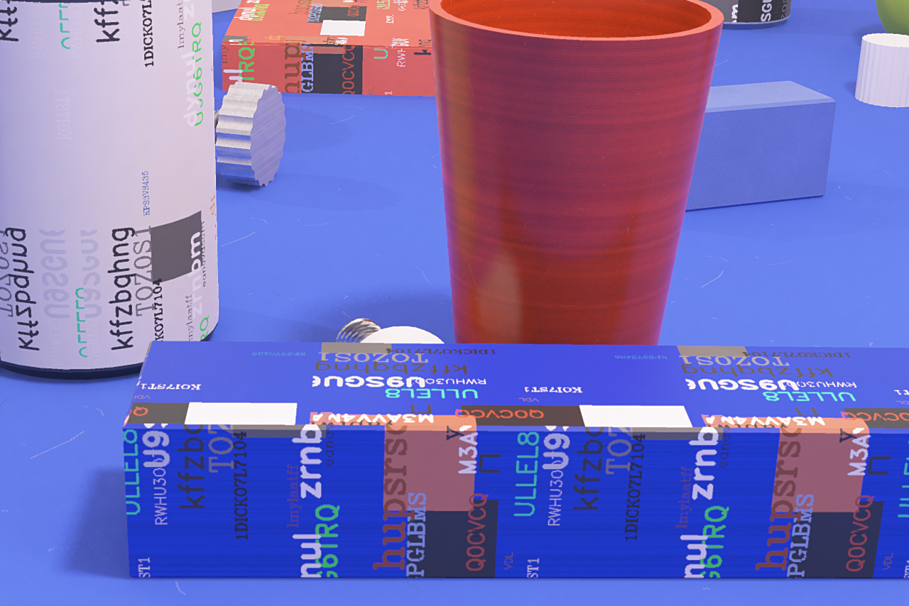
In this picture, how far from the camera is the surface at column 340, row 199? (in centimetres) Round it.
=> Depth: 60 cm.
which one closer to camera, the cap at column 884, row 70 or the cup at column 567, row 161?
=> Should be the cup.
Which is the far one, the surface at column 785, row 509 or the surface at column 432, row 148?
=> Farther: the surface at column 432, row 148
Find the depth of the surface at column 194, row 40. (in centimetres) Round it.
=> Depth: 43 cm.
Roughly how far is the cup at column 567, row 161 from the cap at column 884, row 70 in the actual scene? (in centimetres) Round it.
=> 41 cm
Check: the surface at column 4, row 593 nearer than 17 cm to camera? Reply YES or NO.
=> NO
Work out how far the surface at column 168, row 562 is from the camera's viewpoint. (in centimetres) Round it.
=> Looks like 35 cm.
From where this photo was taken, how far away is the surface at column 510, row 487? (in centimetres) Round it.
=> The surface at column 510, row 487 sits about 35 cm away.
